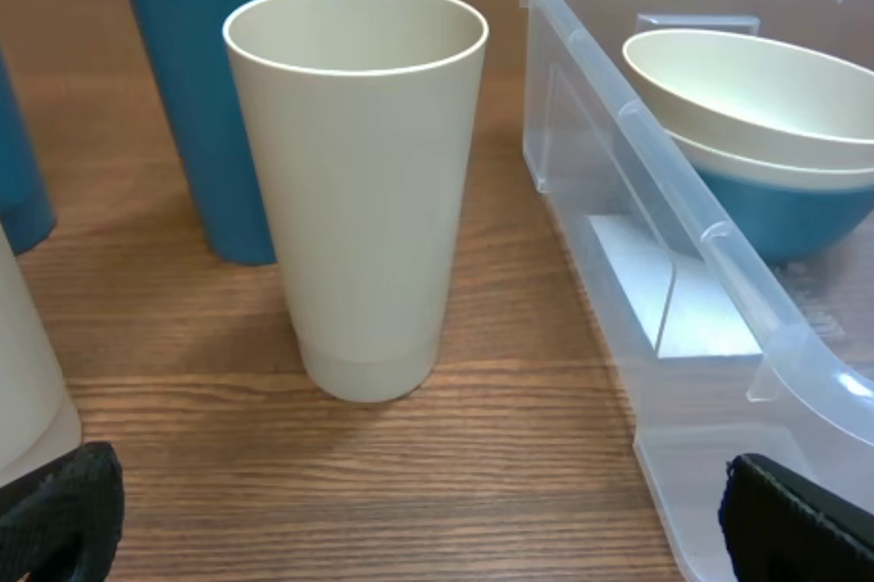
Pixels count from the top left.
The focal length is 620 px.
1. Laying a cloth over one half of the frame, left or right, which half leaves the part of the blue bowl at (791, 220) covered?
Right.
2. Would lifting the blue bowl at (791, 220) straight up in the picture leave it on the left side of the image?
No.
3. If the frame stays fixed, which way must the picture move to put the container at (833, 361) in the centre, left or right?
Left.
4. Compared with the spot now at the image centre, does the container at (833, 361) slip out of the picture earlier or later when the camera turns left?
Earlier.
